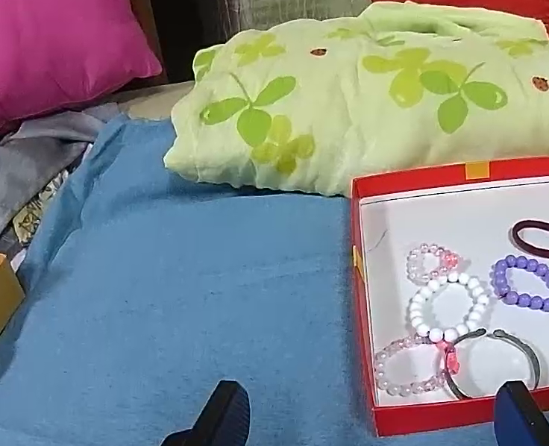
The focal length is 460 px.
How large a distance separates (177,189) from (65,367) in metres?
0.258

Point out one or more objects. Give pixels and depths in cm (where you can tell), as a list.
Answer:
- grey bangle (500, 362)
- purple bead bracelet (527, 283)
- maroon hair tie (538, 237)
- white bead bracelet (447, 309)
- green clover quilt (444, 101): 39.7 cm

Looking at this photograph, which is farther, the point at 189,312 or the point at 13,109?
the point at 13,109

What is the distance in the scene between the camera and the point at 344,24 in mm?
621

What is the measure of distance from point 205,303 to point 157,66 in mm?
492

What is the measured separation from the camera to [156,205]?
1.717 ft

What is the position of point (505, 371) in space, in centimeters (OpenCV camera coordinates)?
(13.5, 8.8, 23.6)

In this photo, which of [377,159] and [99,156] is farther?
[99,156]

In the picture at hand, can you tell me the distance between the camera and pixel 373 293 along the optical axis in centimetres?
32.2

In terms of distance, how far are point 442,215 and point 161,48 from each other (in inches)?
29.85

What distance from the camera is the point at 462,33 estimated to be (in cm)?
60.3

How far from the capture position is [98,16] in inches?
25.90

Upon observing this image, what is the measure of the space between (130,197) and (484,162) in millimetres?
397

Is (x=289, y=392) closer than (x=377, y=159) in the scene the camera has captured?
Yes

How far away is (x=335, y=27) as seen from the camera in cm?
55.6

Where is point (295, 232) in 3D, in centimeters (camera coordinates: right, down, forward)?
(1.9, 0.8, 41.5)

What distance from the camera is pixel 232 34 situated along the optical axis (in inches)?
39.84

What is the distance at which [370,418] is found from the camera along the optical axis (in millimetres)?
241
